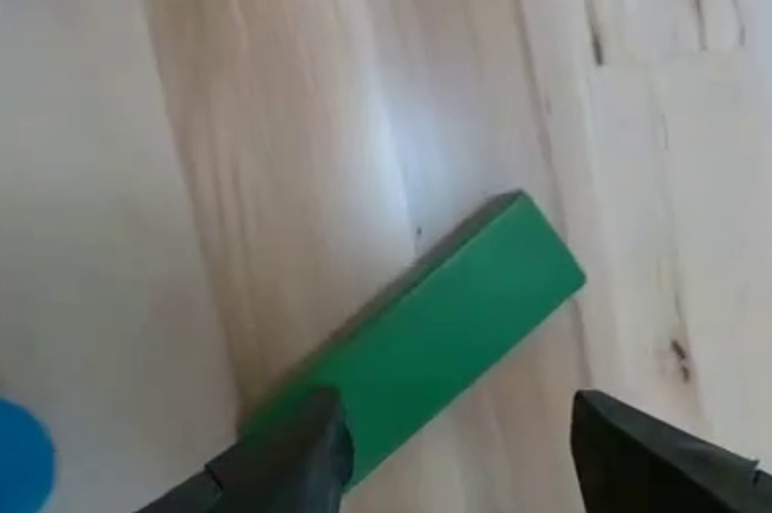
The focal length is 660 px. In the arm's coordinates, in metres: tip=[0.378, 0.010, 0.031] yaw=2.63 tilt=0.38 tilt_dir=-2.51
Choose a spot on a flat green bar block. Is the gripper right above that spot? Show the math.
Flat green bar block: at (421, 340)
Where the gripper would land: (441, 393)
Error right in the picture ≈ -0.004 m
Error up in the picture ≈ 0.011 m
Picture right, in the arm's axes = (cos(yaw), sin(yaw)) = (cos(2.63), sin(2.63)) = (-0.872, 0.490)
Picture up, in the arm's axes = (-sin(yaw), cos(yaw)) = (-0.490, -0.872)
Move = error right × picture right + error up × picture up = -0.004 × (-0.872, 0.490) + 0.011 × (-0.490, -0.872) = (-0.002, -0.012) m
New position = tip + move = (0.378, 0.010) + (-0.002, -0.012) = (0.376, -0.002) m
Length of the move = √((-0.002)² + (-0.012)²) = 0.012 m
Lined up (within 0.02 m)? 0.012 < 0.02, so yes
